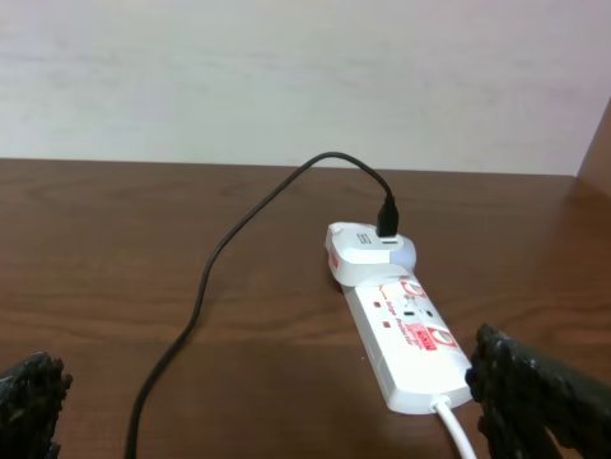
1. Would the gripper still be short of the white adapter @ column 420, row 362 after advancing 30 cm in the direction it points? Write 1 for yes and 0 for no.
0
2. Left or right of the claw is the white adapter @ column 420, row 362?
Right.
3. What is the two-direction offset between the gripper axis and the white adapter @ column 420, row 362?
Right 11.4 cm; down 12.7 cm.
